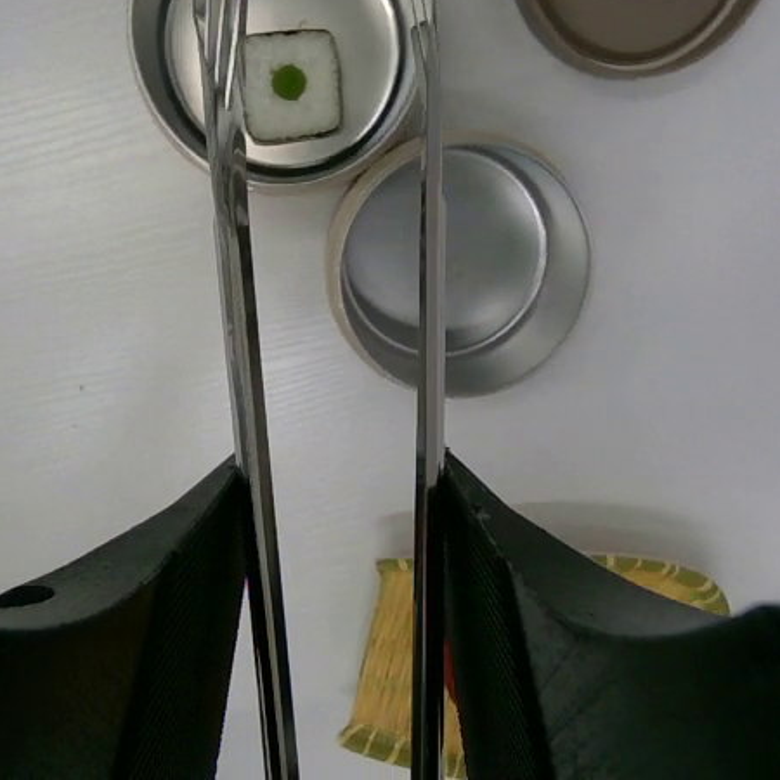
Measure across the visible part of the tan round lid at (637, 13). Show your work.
True size ~ 10.1 cm
Edge pixels: (522, 13), (747, 13)
Size in the image = 747 - 522 = 225 px
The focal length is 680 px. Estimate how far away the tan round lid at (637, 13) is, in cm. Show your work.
Depth = focal length * true size / size in the image = 680 * 10.1 / 225 = 30.5 cm
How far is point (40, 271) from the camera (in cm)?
32.0
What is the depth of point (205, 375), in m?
0.342
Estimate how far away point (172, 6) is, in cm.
27.5
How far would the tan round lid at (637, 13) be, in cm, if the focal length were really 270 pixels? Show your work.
Depth = focal length * true size / size in the image = 270 * 10.1 / 225 = 12.1 cm
